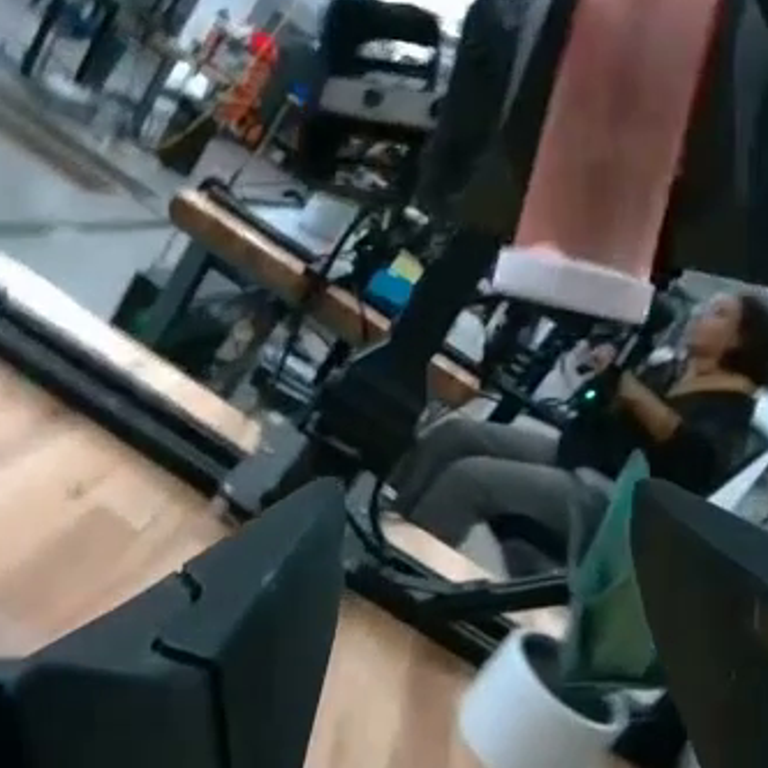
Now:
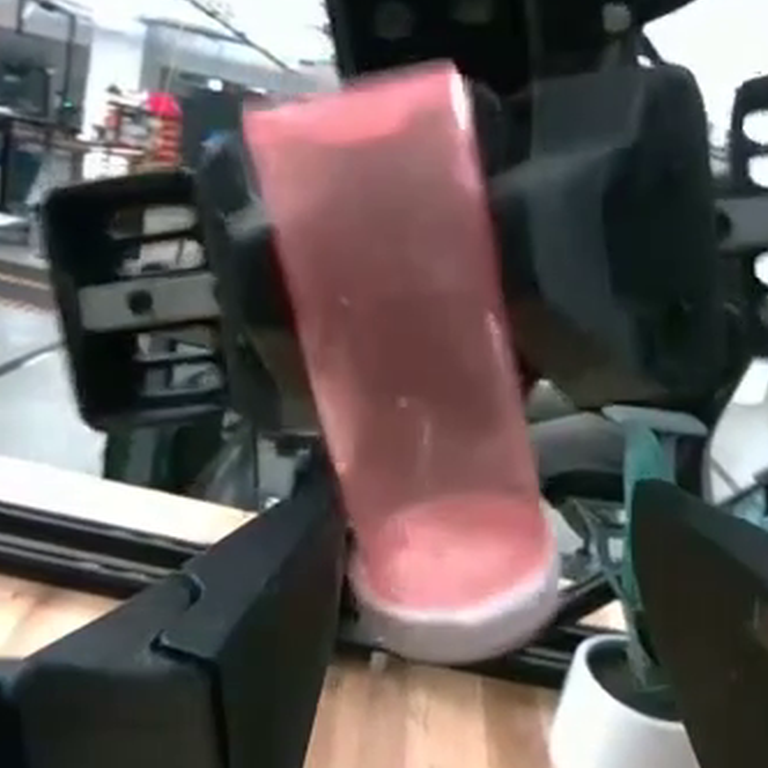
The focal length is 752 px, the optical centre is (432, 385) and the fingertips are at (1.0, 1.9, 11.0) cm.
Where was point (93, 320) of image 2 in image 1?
[331, 102]
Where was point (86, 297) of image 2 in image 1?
[331, 85]
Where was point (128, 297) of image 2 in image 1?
[365, 93]
